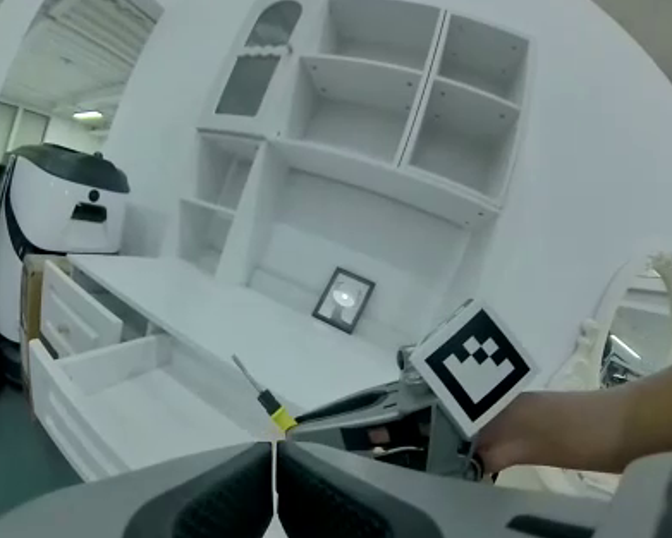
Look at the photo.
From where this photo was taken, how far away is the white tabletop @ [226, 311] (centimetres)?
Estimated at 64.0 cm.

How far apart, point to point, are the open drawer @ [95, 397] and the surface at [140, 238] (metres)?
It's about 1.249 m.

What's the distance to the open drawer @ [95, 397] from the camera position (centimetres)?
Close to 28.5 cm.

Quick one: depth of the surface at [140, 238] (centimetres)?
The depth is 123.3 cm.

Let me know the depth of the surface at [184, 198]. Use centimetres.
I'd estimate 86.7 cm.

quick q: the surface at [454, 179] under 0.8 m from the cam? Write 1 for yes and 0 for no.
0

